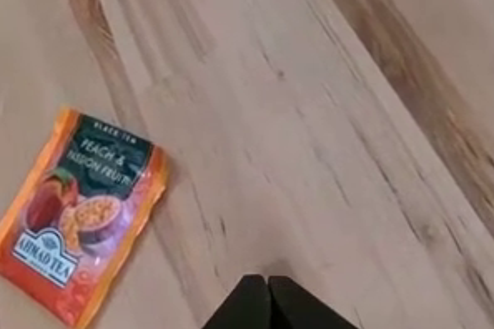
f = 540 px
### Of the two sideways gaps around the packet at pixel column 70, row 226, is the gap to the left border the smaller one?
yes

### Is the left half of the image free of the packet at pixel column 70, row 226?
no

